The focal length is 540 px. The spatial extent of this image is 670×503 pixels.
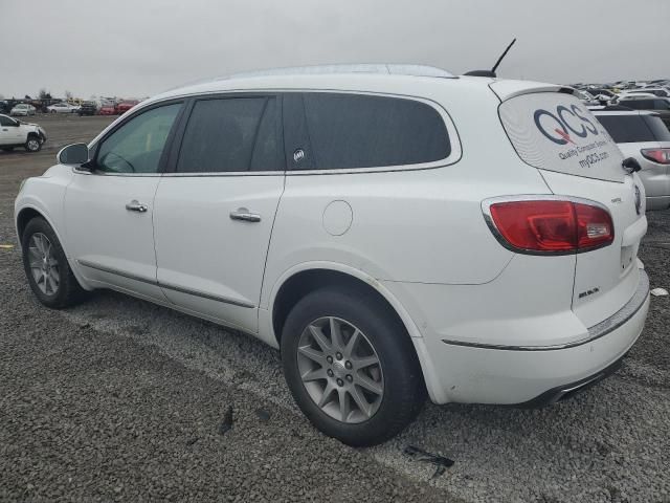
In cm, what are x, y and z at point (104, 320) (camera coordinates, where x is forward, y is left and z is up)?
(410, 175, -52)

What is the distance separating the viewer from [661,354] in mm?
3441

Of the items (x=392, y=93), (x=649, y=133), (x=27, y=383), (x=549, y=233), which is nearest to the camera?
(x=549, y=233)

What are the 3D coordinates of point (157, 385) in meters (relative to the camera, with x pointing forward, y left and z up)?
(3.13, 1.03, -0.77)

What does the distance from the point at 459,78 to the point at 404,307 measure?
111 centimetres

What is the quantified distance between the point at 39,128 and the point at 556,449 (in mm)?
23768

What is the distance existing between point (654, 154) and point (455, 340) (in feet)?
20.2

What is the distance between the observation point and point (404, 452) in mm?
2527

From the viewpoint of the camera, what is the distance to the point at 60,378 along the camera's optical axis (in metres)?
3.19

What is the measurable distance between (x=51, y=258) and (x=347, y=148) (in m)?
2.86

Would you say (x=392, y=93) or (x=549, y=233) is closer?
(x=549, y=233)

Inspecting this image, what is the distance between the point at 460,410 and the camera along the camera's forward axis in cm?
287

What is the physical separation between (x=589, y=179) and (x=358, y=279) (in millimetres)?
1044

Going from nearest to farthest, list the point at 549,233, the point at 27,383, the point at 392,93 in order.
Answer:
1. the point at 549,233
2. the point at 392,93
3. the point at 27,383

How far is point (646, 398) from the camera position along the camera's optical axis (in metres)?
2.93

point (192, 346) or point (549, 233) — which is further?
point (192, 346)

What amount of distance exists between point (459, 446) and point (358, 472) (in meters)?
0.52

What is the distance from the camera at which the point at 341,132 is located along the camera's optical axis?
2.53 meters

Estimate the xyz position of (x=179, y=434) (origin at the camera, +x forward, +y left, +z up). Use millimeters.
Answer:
(2652, 762, -896)

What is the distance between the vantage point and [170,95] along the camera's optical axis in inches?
134

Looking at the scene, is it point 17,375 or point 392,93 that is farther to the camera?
point 17,375

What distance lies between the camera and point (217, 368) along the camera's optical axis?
11.0ft

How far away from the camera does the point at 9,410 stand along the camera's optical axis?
2844 mm
